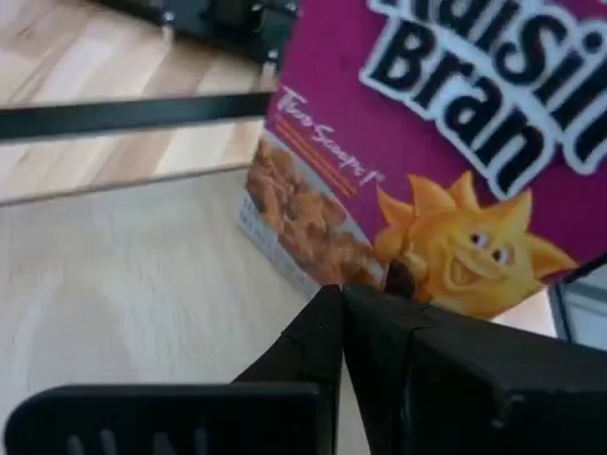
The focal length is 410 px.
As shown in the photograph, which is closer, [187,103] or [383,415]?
[383,415]

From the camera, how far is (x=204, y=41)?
427mm

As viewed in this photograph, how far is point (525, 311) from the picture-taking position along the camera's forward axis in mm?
371

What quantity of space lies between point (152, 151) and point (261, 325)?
0.173 m

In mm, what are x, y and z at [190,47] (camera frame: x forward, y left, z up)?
(427, 119, 188)

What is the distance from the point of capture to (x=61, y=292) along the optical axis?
0.822ft

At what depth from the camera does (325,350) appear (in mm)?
66

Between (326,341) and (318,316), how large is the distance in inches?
0.47

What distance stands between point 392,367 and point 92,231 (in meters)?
0.268

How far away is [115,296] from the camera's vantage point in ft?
0.847

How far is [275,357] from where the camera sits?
0.065 meters

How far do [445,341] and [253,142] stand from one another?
337 millimetres

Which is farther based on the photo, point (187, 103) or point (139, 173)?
point (187, 103)

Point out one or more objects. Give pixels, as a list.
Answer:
- box (463,139)

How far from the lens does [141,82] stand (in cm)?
37.7

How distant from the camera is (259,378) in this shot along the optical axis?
57 mm

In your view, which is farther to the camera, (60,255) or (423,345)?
(60,255)

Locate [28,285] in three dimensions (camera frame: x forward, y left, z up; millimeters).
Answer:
(247, 168, -35)
